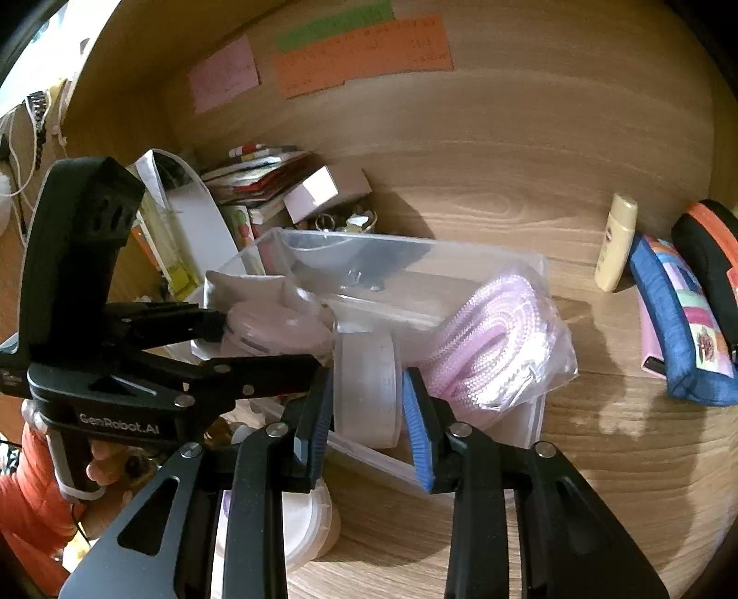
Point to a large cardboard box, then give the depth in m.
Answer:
Not in view.
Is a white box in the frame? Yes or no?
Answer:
Yes.
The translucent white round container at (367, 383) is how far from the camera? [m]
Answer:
0.130 m.
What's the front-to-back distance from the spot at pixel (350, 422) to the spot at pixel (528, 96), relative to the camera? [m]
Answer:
0.055 m.
